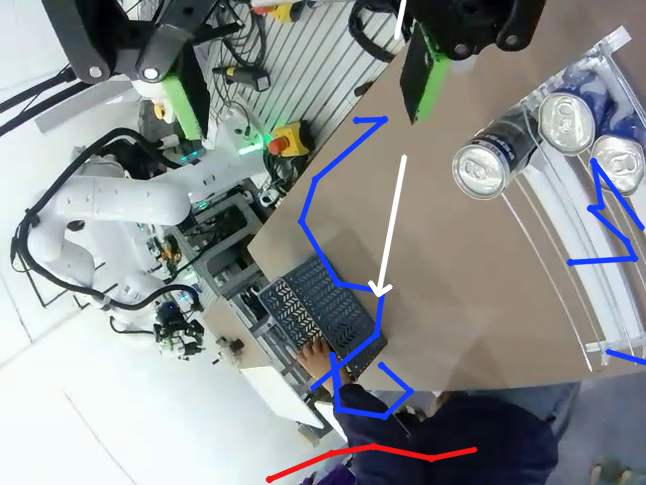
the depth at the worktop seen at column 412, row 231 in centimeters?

61.8

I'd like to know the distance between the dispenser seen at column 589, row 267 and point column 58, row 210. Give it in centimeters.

103.2

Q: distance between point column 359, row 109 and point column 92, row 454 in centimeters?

432.1

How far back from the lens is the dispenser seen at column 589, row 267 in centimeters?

38.7

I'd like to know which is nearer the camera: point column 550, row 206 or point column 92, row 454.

point column 550, row 206

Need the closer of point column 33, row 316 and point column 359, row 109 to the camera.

point column 359, row 109

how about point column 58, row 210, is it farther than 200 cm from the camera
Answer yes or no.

no

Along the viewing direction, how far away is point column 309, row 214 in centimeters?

83.3

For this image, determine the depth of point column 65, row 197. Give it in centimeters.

72.8

